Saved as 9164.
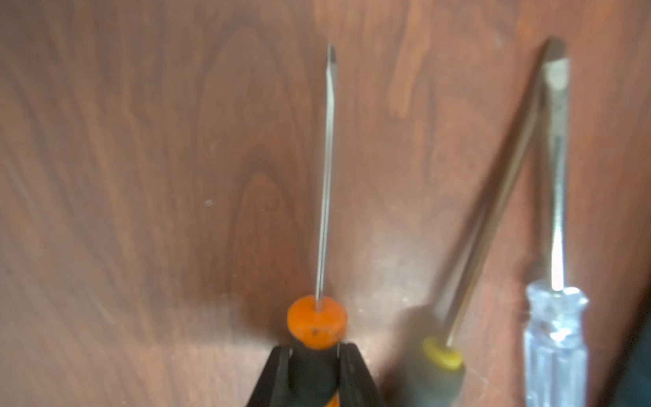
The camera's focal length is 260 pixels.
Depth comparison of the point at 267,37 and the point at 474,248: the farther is the point at 474,248.
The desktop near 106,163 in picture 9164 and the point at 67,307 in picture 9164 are 56 mm apart.
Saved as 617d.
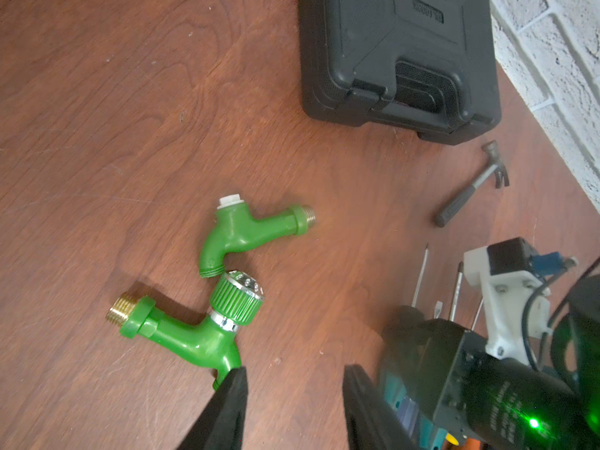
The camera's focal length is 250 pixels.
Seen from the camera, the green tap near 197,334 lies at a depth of 184 mm.
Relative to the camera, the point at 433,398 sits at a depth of 189 mm.
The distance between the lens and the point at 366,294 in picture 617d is 274 mm.
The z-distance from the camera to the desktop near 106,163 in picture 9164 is 82 mm.
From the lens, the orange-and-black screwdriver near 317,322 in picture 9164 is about 88 mm away.
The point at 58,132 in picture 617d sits 182 mm from the camera.
